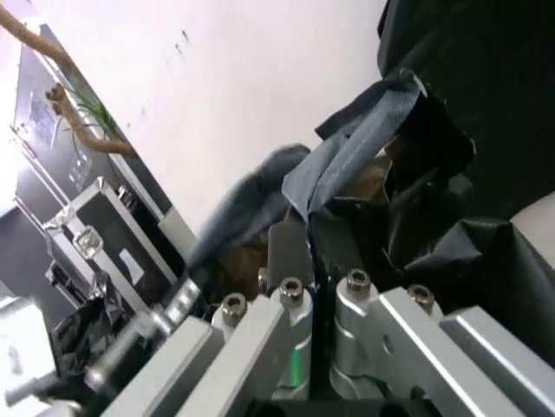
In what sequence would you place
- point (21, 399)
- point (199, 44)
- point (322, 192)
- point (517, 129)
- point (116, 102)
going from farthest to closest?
point (116, 102), point (199, 44), point (517, 129), point (21, 399), point (322, 192)

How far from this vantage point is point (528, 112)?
1.063 feet

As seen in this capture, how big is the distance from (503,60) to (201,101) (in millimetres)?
489

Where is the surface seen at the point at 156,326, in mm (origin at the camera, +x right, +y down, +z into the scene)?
(-82, 60, 195)

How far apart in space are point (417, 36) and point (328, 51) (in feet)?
0.432

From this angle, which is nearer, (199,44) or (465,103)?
(465,103)

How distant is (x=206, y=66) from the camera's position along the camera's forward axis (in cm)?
53.8

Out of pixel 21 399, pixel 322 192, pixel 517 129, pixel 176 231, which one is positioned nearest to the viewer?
pixel 322 192

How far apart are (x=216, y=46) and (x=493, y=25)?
0.408 m

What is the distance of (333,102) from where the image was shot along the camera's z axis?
1.499 ft

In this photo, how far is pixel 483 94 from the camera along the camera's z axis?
33.2 centimetres

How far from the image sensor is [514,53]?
0.304 meters

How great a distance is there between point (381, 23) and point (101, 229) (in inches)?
43.64

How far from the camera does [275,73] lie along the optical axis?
0.483 meters

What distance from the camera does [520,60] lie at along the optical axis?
30.5cm

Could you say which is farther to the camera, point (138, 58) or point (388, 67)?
point (138, 58)

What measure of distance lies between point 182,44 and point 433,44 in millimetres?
433

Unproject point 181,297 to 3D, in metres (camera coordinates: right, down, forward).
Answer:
(-0.071, 0.051, 0.217)

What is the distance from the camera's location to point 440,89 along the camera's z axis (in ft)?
1.134

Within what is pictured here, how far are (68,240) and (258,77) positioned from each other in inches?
36.87

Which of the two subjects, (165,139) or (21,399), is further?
(165,139)

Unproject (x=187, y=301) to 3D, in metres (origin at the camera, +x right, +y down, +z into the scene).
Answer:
(-0.066, 0.053, 0.215)

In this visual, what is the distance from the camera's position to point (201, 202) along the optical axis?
726 mm
